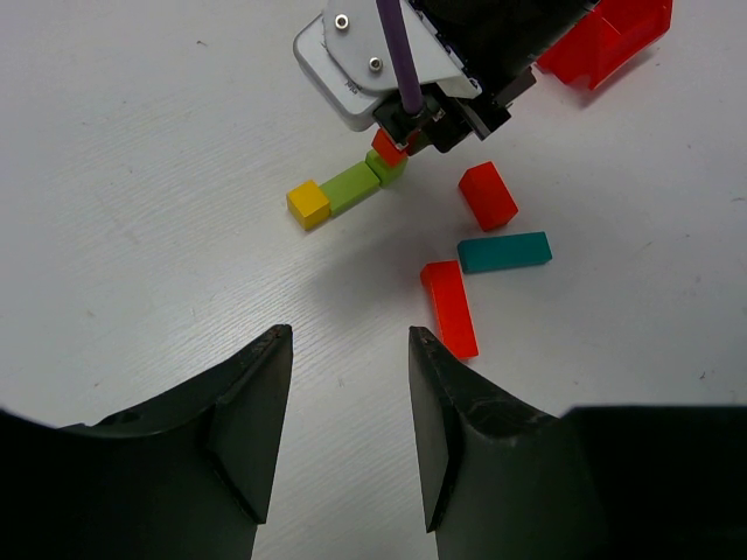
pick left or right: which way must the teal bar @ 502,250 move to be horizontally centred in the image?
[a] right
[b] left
b
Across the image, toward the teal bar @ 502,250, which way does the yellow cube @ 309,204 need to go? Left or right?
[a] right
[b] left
a
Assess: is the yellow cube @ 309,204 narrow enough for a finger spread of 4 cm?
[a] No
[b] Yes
b
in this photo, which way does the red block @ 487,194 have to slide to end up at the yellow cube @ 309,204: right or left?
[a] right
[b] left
b
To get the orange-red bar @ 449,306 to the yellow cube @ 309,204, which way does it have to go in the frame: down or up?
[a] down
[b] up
b
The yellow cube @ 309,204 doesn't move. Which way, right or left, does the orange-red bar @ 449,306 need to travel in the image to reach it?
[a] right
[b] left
b
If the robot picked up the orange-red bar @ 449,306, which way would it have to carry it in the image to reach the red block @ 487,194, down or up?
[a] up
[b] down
a
